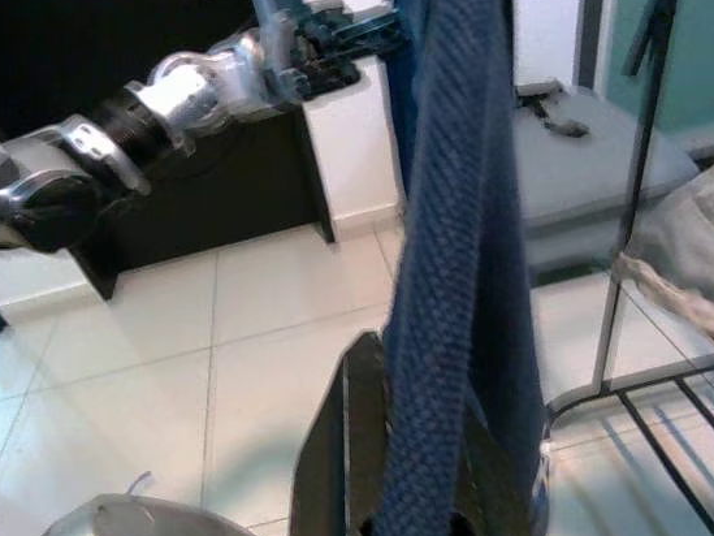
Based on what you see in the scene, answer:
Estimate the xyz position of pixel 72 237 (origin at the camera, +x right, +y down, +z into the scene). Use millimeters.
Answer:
(-202, -22, 363)

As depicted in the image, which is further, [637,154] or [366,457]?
[637,154]

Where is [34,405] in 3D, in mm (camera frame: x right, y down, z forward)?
(-765, 326, 1203)

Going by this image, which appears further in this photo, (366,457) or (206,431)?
(206,431)

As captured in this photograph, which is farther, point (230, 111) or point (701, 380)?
point (701, 380)

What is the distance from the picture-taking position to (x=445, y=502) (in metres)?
0.063

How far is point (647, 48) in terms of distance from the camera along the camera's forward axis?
23.95 inches

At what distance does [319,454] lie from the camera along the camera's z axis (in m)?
0.071

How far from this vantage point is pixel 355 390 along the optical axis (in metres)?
0.077

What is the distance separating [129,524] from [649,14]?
703 mm

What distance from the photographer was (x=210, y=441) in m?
1.092

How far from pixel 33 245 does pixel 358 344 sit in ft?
1.123

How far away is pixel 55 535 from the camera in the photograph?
351 mm

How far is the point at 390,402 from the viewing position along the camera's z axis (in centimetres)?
7.4

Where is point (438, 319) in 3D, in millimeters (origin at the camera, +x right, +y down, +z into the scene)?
(10, 6, 65)

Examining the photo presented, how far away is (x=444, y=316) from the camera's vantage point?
0.065 meters

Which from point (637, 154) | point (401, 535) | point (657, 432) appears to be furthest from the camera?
point (657, 432)

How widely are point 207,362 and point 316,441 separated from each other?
1.250 m

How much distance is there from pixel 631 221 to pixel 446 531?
74.7 cm

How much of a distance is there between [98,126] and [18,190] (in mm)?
71

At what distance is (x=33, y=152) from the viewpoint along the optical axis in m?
0.346

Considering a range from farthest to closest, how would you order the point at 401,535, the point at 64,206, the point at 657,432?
the point at 657,432, the point at 64,206, the point at 401,535

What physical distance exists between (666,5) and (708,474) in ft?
2.563
